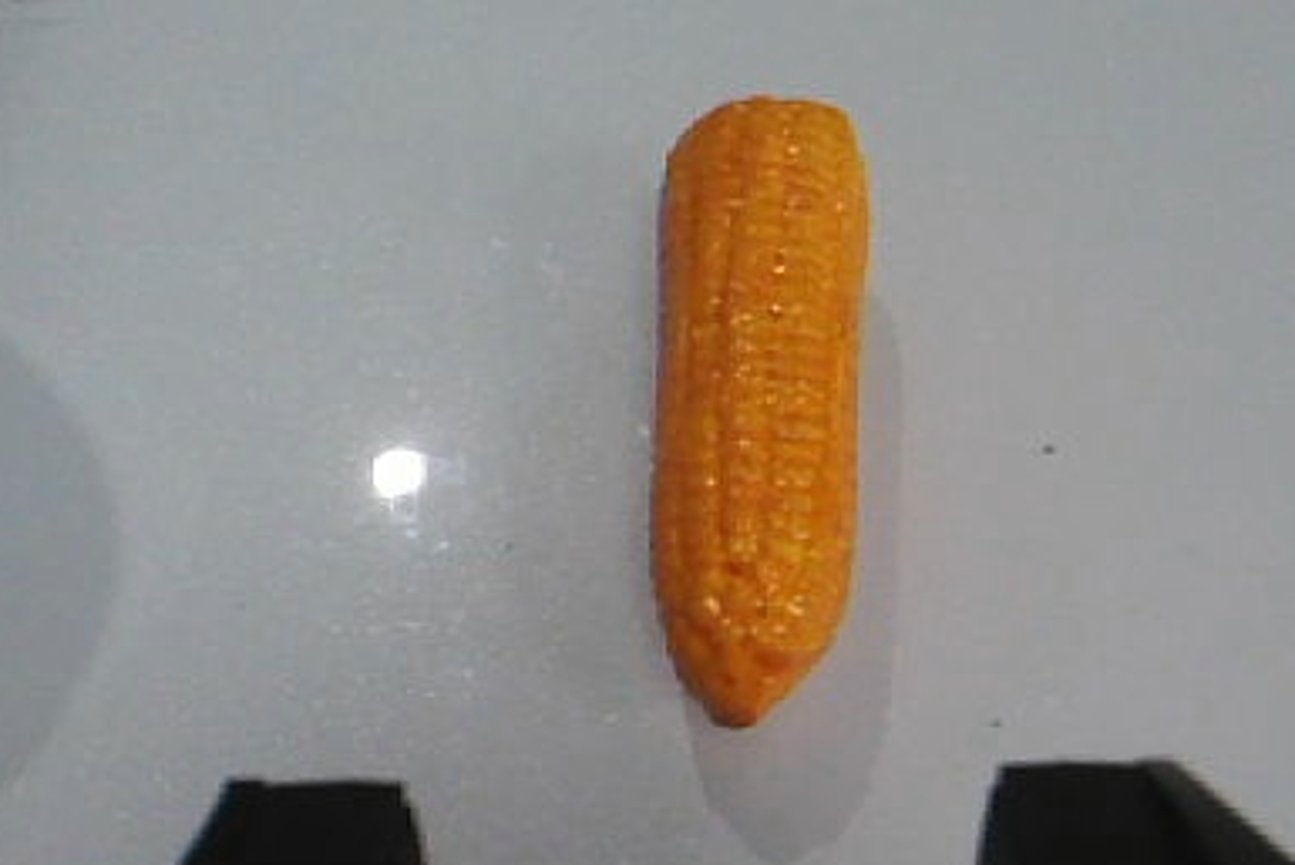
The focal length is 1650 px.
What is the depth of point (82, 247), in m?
0.378
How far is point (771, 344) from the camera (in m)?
0.314
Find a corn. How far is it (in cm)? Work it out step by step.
Pixel: (761, 200)
Opposite edges: (656, 408), (854, 416)
Span in the image = sqrt((854 - 656)^2 + (416 - 408)^2) = 198 px
Physical span: about 3.8 cm
Depth = focal length * physical span / span in the image = 1650 * 3.8 / 198 = 31.7 cm
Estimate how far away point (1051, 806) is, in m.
0.108
